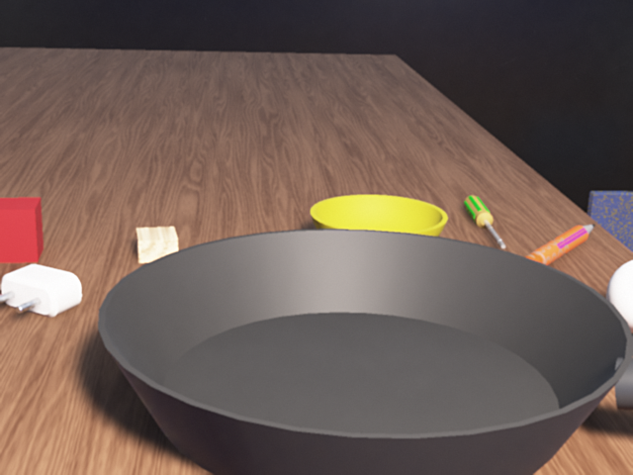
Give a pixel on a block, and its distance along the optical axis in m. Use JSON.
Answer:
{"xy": [155, 242], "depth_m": 0.629}

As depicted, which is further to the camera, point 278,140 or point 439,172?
point 278,140

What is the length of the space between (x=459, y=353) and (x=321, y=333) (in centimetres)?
7.4

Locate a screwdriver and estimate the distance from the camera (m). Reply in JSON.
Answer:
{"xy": [481, 216], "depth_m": 0.719}

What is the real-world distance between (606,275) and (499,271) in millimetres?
138

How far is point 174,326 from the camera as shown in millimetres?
494

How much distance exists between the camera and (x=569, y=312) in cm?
48.6

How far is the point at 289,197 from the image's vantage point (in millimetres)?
790

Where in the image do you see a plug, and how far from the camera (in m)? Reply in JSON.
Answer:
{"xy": [41, 290], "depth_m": 0.535}

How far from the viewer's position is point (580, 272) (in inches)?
25.14

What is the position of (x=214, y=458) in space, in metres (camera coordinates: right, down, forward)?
(-0.040, 0.086, 0.381)

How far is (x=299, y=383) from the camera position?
0.465 m

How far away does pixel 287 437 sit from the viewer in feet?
1.129

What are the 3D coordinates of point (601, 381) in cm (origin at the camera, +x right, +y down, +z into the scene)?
(12.1, 6.1, 41.5)

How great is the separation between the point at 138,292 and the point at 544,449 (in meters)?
0.209

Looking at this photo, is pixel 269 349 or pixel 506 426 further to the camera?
pixel 269 349

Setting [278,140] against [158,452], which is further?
[278,140]

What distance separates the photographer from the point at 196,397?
44.8cm

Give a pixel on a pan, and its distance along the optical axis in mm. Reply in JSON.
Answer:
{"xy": [364, 353], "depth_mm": 499}

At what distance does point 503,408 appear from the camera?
447 millimetres

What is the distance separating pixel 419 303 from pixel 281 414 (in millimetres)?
140
